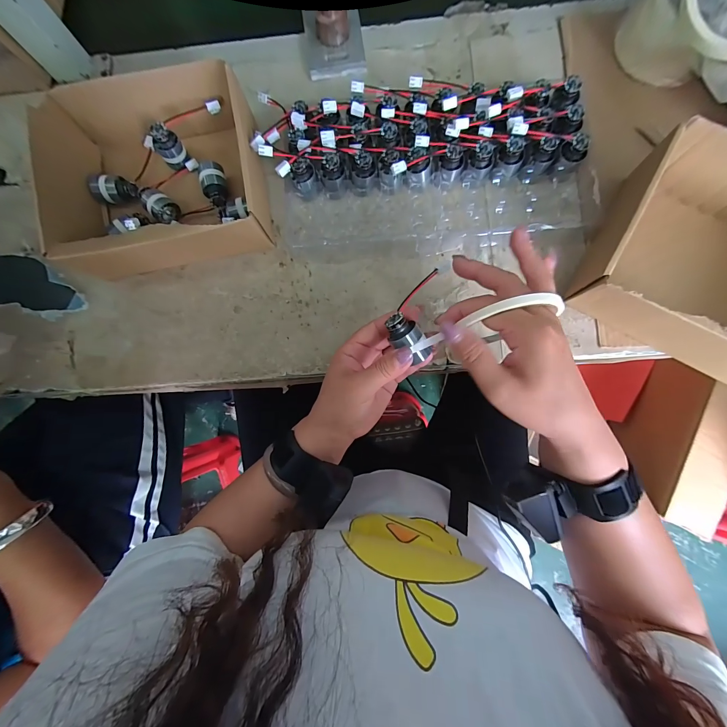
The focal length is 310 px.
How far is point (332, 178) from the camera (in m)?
0.336
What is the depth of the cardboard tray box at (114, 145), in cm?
34.9
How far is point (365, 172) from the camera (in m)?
0.335
